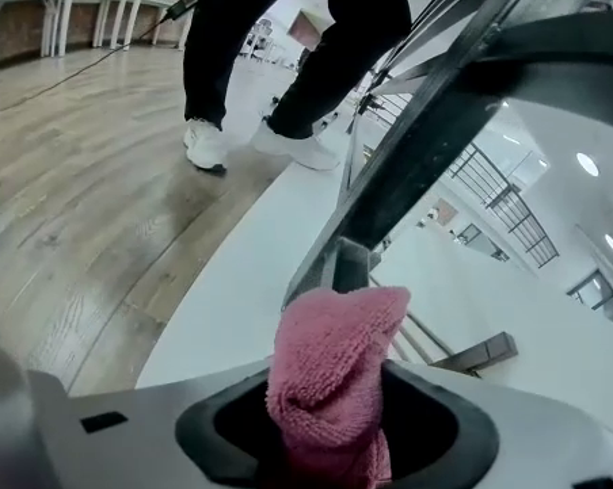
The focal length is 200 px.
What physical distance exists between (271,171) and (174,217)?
427 mm

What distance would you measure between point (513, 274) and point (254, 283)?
183.4cm

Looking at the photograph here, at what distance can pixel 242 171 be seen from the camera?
0.709 m

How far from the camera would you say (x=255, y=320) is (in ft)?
0.956

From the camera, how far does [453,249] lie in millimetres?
1846

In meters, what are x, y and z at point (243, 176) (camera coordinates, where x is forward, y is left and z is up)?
(0.687, 0.217, 0.231)

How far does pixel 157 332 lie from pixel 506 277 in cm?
199.3

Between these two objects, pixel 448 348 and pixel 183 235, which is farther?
pixel 448 348

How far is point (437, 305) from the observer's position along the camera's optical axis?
169.4 cm

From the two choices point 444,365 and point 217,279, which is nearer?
point 217,279

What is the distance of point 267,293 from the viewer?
329 mm

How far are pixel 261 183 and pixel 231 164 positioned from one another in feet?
0.456

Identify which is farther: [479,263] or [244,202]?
[479,263]

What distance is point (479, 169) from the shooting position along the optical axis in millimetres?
3862

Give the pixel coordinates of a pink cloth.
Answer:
[330,382]

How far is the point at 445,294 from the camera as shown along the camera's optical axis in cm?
167.1

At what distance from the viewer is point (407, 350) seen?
68.09 inches

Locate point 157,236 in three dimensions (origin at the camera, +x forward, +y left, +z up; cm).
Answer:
(41.5, 32.9, 2.2)
